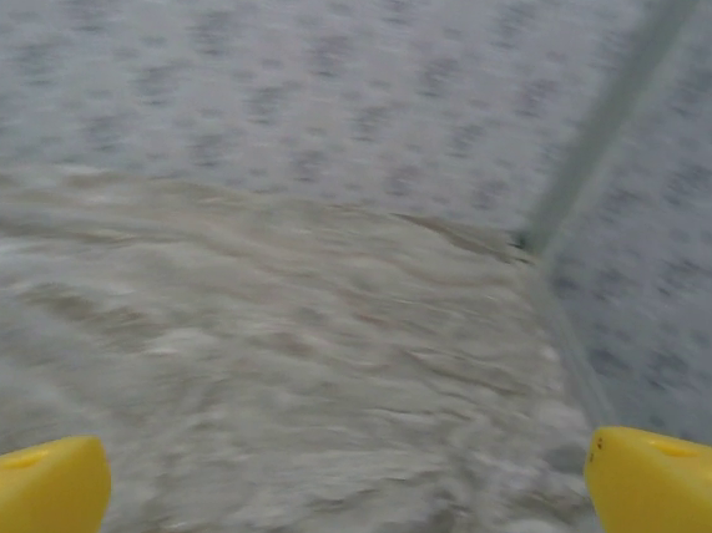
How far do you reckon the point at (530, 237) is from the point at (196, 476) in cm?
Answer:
The real-world distance between the point at (530, 237) and the point at (196, 476) is approximately 51.2 centimetres.
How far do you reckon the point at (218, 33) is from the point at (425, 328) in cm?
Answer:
The real-world distance between the point at (218, 33) and the point at (425, 328) is approximately 35.3 centimetres.
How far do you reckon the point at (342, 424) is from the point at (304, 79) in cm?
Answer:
The real-world distance between the point at (342, 424) and the point at (304, 79) is approximately 34.9 centimetres.
